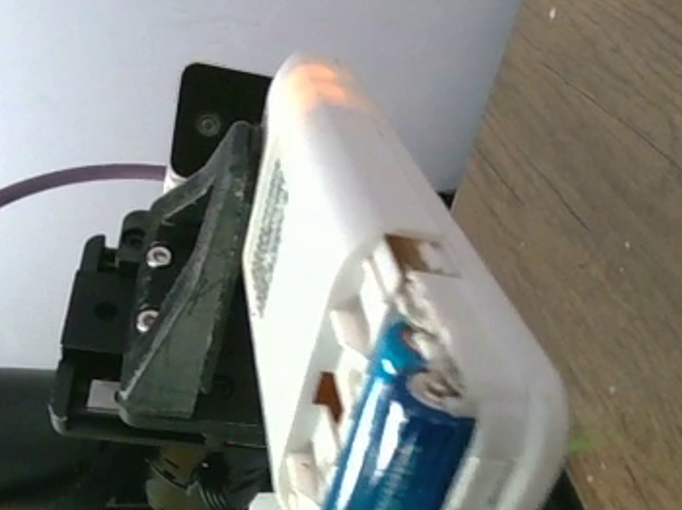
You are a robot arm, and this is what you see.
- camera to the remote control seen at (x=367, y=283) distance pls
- The remote control seen at (x=367, y=283) appears at a camera distance of 96 millimetres.
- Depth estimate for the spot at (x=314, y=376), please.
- The range from the camera to the spot at (x=314, y=376) is 106 millimetres.
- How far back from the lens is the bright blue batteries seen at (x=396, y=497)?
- From where the picture was taken, the bright blue batteries seen at (x=396, y=497) is about 76 millimetres away.
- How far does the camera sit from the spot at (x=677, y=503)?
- The z-distance from the camera to the spot at (x=677, y=503) is 348 millimetres.
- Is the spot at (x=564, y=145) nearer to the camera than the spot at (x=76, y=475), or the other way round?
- Comparing how far the spot at (x=76, y=475) and the spot at (x=564, y=145) are from the camera, the nearer is the spot at (x=76, y=475).
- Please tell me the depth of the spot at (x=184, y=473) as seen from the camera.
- The spot at (x=184, y=473) lies at roughly 262 millimetres from the camera.
